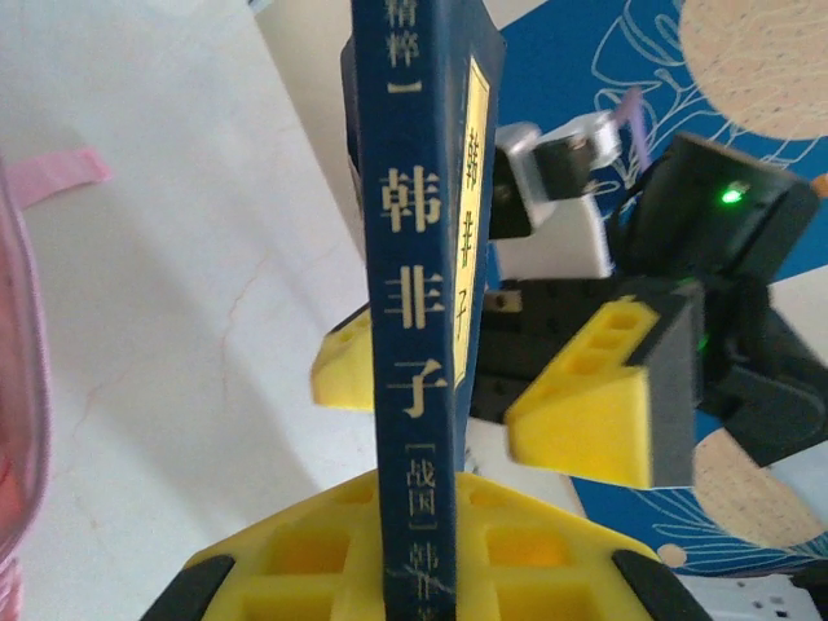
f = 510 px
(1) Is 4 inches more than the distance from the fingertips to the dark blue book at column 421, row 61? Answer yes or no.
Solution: yes
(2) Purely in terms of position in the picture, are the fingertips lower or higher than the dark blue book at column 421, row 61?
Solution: lower
